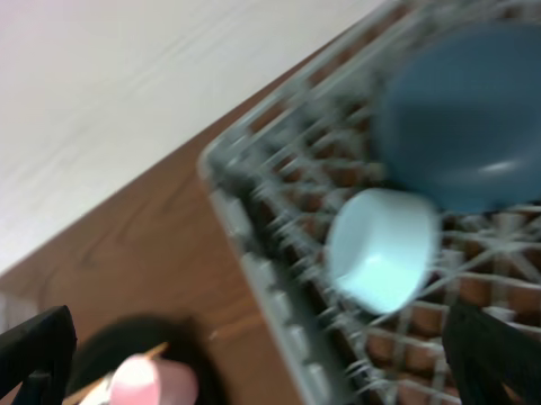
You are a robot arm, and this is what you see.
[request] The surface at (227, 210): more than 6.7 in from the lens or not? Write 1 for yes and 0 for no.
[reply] 1
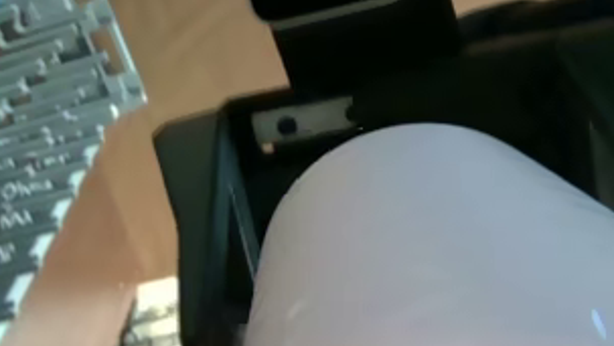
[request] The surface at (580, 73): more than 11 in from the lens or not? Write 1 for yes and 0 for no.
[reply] 0
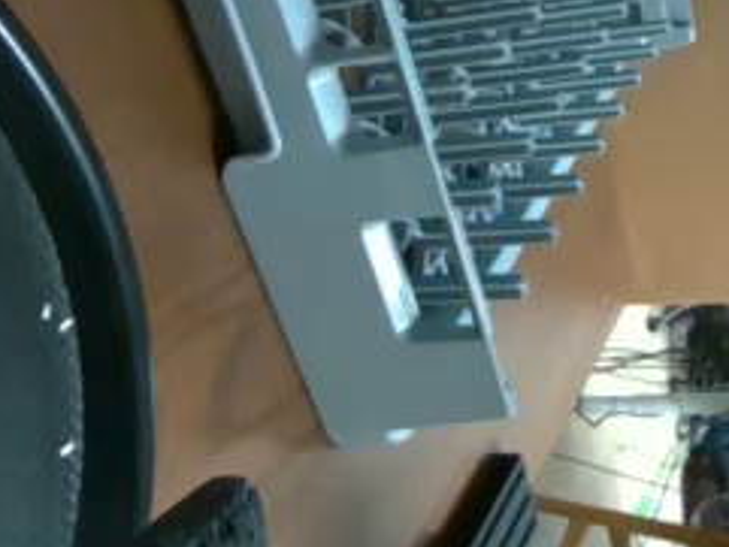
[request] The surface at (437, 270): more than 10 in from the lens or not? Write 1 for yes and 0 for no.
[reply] 1
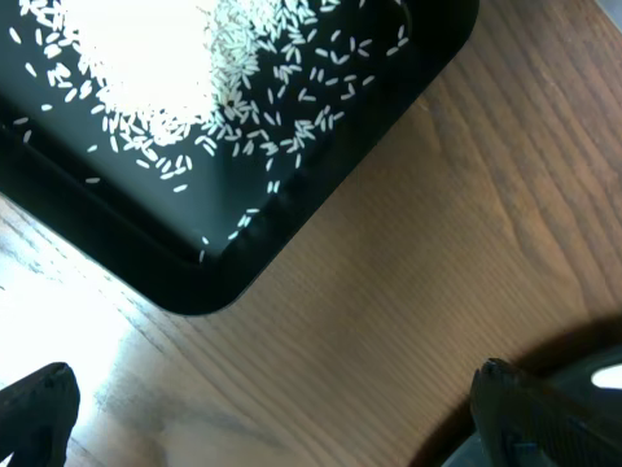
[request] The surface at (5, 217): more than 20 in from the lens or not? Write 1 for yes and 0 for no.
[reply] 0
